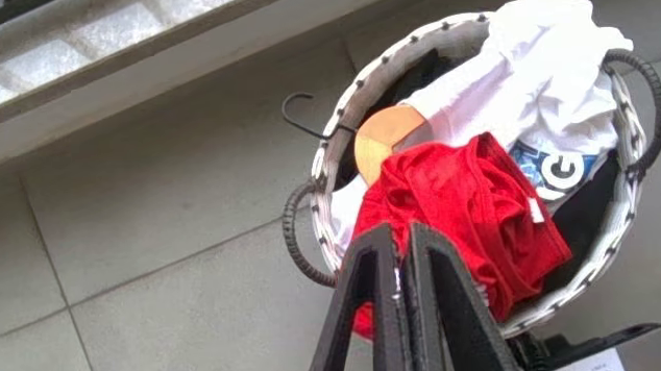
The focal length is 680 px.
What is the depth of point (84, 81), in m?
0.954
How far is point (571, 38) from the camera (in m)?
0.740
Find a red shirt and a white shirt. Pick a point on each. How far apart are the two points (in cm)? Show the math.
Red shirt: at (473, 206), depth ≈ 69.1 cm
White shirt: at (536, 77), depth ≈ 75.0 cm
Difference in the image plane ≈ 17.2 cm
Depth difference = 75.0 - 69.1 = 5.9 cm
Distance = √(difference in the image plane² + depth difference²) = √(17.2² + 5.9²) = 18.2 cm
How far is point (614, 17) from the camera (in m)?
1.099
